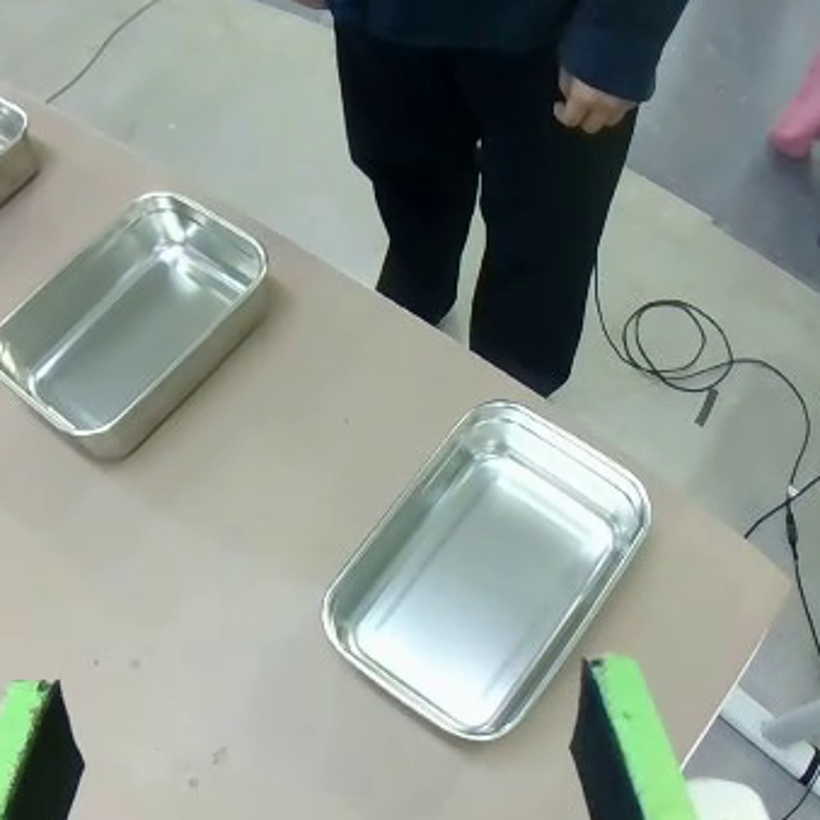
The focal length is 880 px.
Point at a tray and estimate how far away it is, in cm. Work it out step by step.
Pixel: (460, 605)
Edges: (400, 501), (578, 634)
Size in the image = √((578 − 400)² + (634 − 501)²) = 222 px
Actual size ≈ 13.5 cm
Distance = focal length × actual size ÷ size in the image = 880 × 13.5 ÷ 222 = 53.5 cm
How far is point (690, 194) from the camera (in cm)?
175.8
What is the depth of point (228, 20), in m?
2.137
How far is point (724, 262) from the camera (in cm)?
167.4
